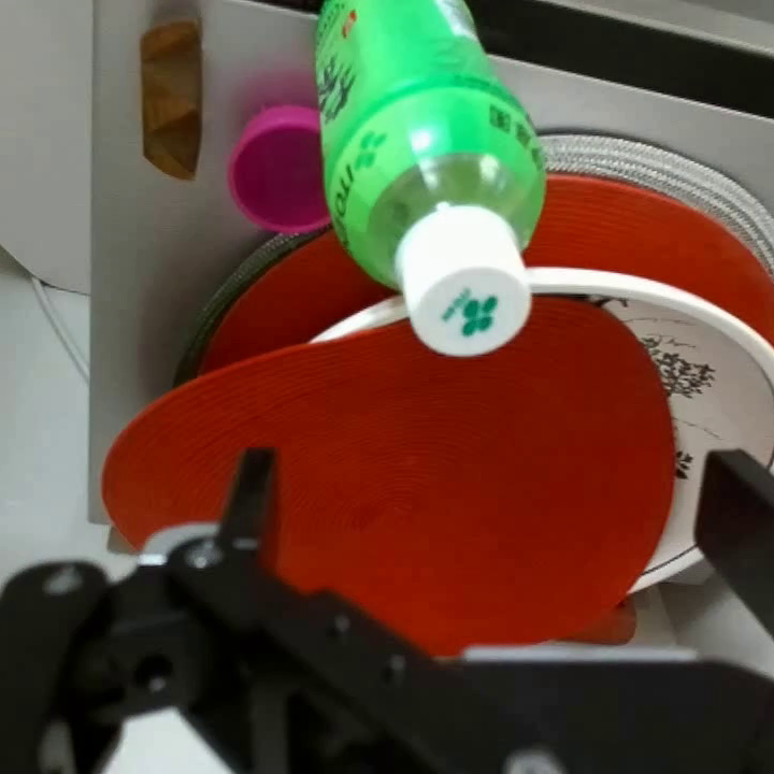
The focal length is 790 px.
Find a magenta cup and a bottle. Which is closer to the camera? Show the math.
Magenta cup: pixel (277, 171), depth ≈ 35.9 cm
Bottle: pixel (425, 128), depth ≈ 21.1 cm
Compare the depths: 21.1 < 35.9
Answer: bottle
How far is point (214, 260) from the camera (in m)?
0.43
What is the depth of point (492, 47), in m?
0.36
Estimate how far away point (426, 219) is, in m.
0.20
